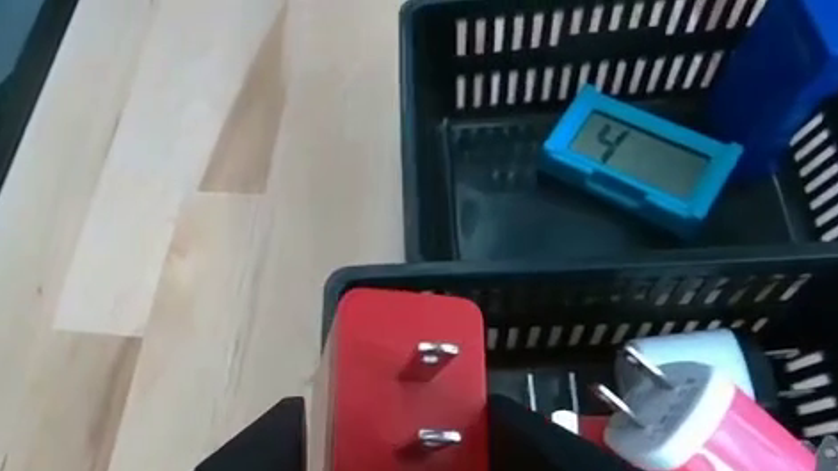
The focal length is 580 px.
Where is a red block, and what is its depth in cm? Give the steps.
Location: (404, 425)
Edge pixels: (328, 422), (486, 422)
Apparent size = 486 - 328 = 158 px
Real size ≈ 2.7 cm
Distance from the camera = focal length · real size / apparent size = 580 · 2.7 / 158 = 9.9 cm
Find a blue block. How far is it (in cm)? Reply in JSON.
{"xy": [822, 48], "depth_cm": 16.3}
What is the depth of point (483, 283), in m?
0.163
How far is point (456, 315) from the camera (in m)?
0.107
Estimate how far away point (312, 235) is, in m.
0.236
